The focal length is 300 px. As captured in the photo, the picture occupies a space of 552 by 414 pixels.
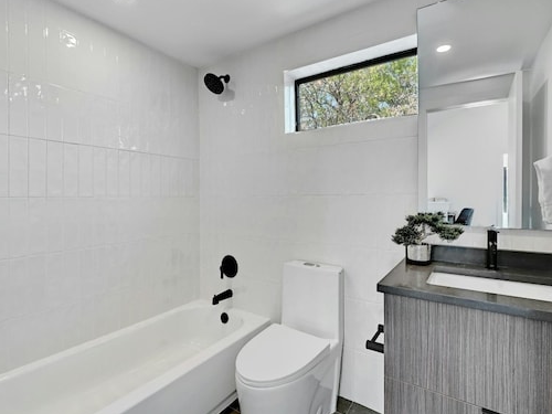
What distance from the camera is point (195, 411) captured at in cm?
168

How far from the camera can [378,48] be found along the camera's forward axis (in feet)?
6.03

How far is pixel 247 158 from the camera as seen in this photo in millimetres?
2390

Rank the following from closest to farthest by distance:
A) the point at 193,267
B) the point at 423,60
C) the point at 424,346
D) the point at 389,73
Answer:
the point at 424,346 < the point at 423,60 < the point at 389,73 < the point at 193,267

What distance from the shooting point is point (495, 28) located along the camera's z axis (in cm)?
143

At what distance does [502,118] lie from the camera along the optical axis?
141 cm

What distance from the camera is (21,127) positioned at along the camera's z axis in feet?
5.57

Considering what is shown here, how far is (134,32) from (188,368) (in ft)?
7.15

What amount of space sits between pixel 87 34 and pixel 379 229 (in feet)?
7.18

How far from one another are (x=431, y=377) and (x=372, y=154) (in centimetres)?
120

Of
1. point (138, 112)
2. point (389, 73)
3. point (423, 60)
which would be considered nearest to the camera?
point (423, 60)

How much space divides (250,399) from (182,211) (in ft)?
5.22

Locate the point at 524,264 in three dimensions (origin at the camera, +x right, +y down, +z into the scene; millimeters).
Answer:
(1138, 261, 1345)

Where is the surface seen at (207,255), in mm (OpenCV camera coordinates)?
(-597, 423, 2691)

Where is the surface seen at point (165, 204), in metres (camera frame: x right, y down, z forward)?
(-0.88, -0.02, 2.46)

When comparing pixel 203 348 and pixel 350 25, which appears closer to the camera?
pixel 350 25

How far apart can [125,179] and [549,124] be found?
8.01 feet

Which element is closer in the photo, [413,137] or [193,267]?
[413,137]

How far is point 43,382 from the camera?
5.70 feet

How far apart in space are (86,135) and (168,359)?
1.63 metres

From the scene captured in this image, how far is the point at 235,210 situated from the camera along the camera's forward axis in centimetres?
248

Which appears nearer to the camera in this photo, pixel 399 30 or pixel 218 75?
pixel 399 30

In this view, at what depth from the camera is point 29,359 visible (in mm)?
1755
